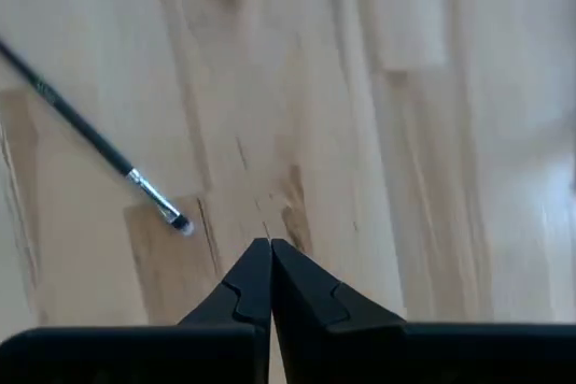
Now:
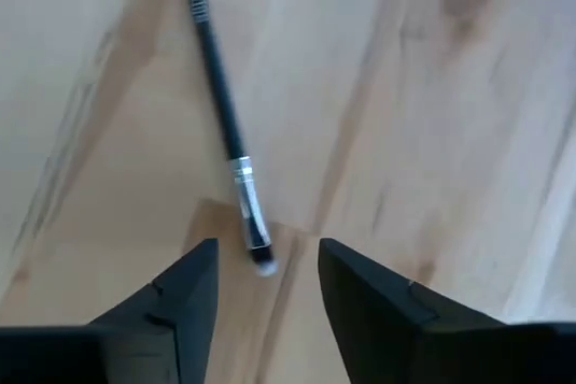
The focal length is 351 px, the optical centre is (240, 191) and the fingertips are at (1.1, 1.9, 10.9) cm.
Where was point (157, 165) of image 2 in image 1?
[83, 203]
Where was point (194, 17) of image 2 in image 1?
[49, 101]
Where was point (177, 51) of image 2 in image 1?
[52, 126]
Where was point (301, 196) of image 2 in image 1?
[185, 172]
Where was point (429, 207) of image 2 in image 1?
[275, 132]
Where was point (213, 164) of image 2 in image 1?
[116, 183]
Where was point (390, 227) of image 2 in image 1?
[255, 158]
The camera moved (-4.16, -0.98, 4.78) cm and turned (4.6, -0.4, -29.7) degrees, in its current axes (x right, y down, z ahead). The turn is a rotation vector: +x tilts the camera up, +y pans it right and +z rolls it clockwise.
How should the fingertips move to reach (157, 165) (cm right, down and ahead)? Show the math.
In image 1: (83, 203)
Lens distortion: small
Corrected for the turn = (83, 203) rotated by (-4.6, 0.4, 29.7) degrees = (94, 152)
Disparity in x = 94 - 157 = -63 px
Pixels from centre = 94 - 240 = -146 px
Depth = (focal length · move right - pixels from centre · move ahead) / disparity = (351 · (-4.16) - (-146) · 4.78) / (-63) = (-1460.16 - (-697.88)) / (-63) = -762.28 / (-63) = 12.1 cm
Right of the camera = (x - centre x) · depth / focal length = (157 - 240) · 12.1 / 351 = -2.9 cm
Down from the camera = (y - centre y) · depth / focal length = (165 - 191) · 12.1 / 351 = -0.9 cm
From the fingertips = (right, down, depth) - fingertips = (-2.9, -0.9, 12.1) - (1.1, 1.9, 10.9) = (-4.0, -2.8, 1.2) cm
Between the fingers? no
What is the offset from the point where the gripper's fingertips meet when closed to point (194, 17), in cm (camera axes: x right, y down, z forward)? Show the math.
In image 1: (49, 101)
Lens distortion: small
Corrected for the turn = (49, 101) rotated by (-4.6, 0.4, 29.7) degrees = (118, 50)
Disparity in x = 118 - 194 = -76 px
Pixels from centre = 118 - 240 = -122 px
Depth = (focal length · move right - pixels from centre · move ahead) / disparity = (351 · (-4.16) - (-122) · 4.78) / (-76) = (-1460.16 - (-583.16)) / (-76) = -877 / (-76) = 11.5 cm
Right of the camera = (x - centre x) · depth / focal length = (194 - 240) · 11.5 / 351 = -1.5 cm
Down from the camera = (y - centre y) · depth / focal length = (17 - 191) · 11.5 / 351 = -5.7 cm
From the fingertips = (right, down, depth) - fingertips = (-1.5, -5.7, 11.5) - (1.1, 1.9, 10.9) = (-2.6, -7.6, 0.6) cm
Between the fingers? no
